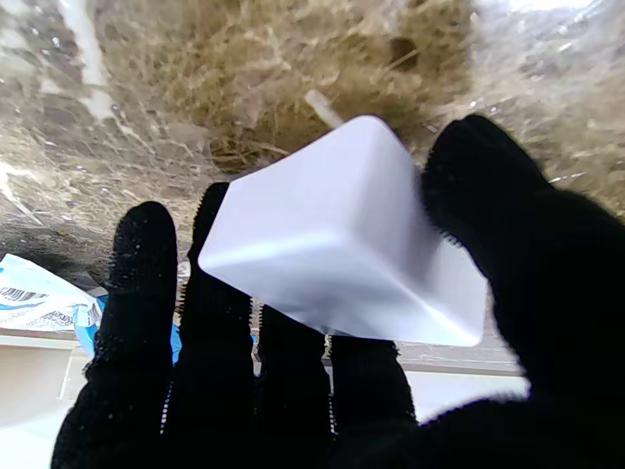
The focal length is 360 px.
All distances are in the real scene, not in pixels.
pixel (51,94) to pixel (216,115) straight line	5 centimetres
Euclidean distance pixel (211,146) to pixel (314,77)	4 centimetres
pixel (202,122)-pixel (429,382) closer to camera	Pixel (202,122)
further back: pixel (9,276) or pixel (211,146)	Pixel (9,276)
pixel (51,94) depth	9 centimetres
measured distance pixel (429,382) to pixel (202,122)	63 centimetres
